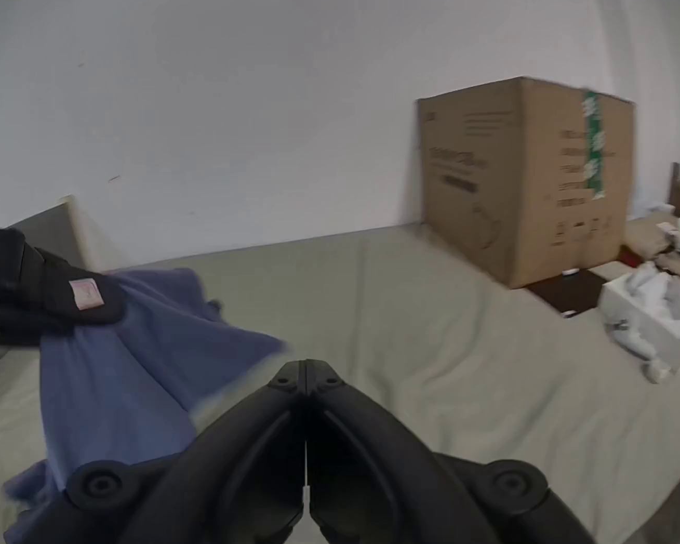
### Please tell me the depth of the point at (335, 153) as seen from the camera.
~41.0 inches

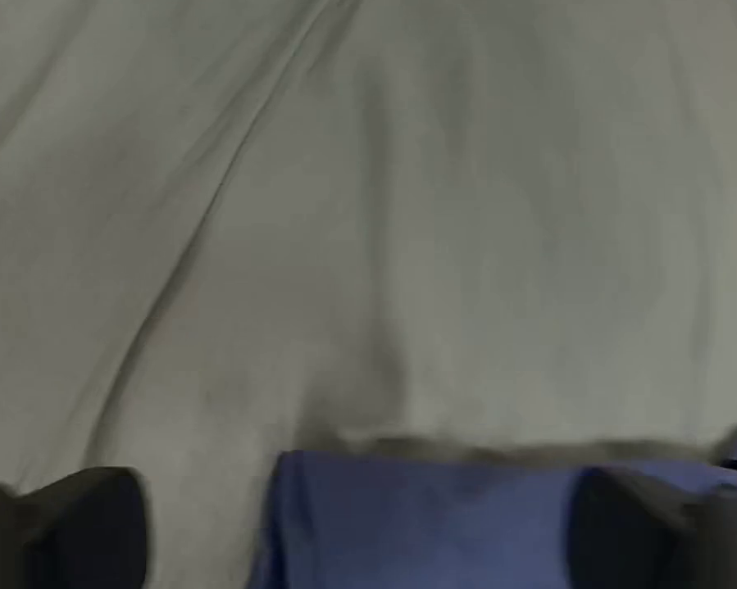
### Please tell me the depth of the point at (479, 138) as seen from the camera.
~9.1 inches

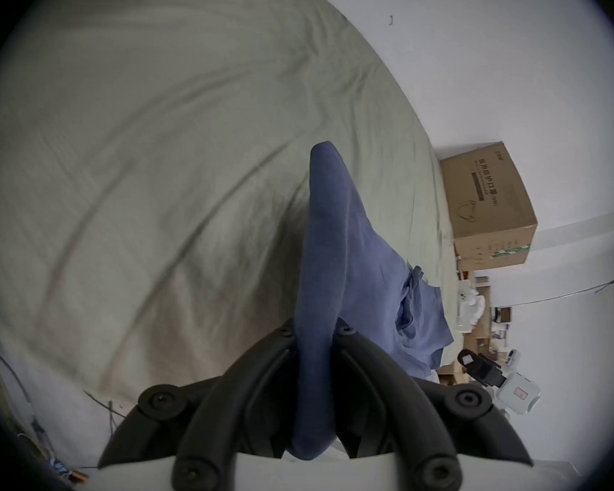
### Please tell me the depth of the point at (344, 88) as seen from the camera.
~10.7 inches

